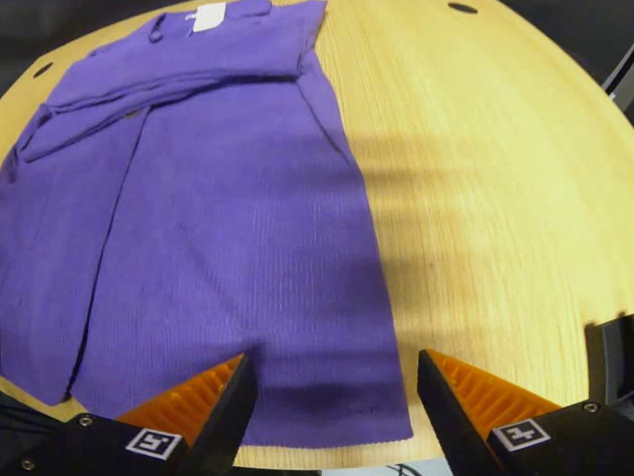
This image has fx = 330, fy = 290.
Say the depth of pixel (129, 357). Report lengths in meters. 0.155 m
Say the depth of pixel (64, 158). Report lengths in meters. 0.227 m
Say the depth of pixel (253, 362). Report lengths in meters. 0.155 m
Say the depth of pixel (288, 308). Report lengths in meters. 0.168 m
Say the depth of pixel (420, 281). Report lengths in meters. 0.175 m
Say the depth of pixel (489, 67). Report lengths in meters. 0.282 m
